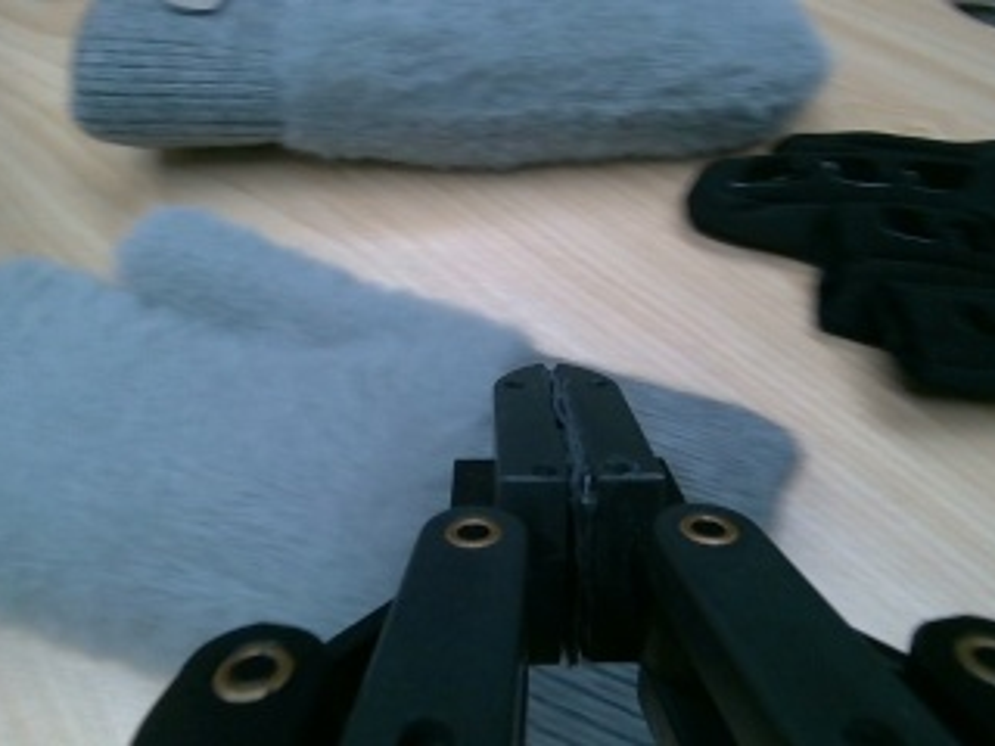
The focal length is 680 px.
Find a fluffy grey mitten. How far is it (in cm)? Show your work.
Position in the image: (455, 85)
Edges: (73, 83), (819, 83)
Size in the image = 819 - 73 = 746 px
Real size ≈ 21.8 cm
Depth = focal length × real size / size in the image = 680 × 21.8 / 746 = 19.9 cm
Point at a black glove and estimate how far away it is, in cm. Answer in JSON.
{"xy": [977, 240], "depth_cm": 17.8}
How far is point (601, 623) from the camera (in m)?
0.076
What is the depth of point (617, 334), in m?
0.182
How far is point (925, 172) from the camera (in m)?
0.191
